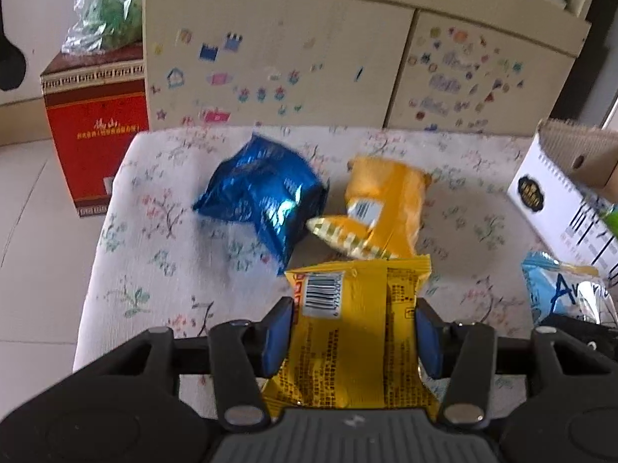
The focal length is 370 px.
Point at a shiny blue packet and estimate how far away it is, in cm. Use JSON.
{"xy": [267, 187], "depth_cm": 23.1}
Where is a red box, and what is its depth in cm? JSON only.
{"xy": [95, 102], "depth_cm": 44.9}
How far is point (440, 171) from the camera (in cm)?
38.0
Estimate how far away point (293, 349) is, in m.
0.13
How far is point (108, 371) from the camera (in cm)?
6.6
